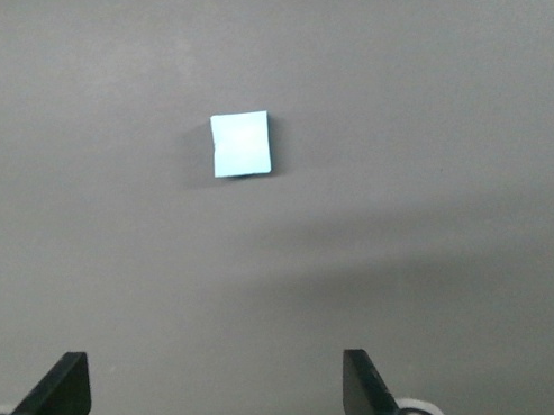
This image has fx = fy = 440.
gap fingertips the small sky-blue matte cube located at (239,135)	0.329 meters.
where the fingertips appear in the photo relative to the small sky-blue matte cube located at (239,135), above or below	Below.
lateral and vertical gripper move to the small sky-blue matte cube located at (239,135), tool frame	0.004 meters to the right, 0.118 meters up.
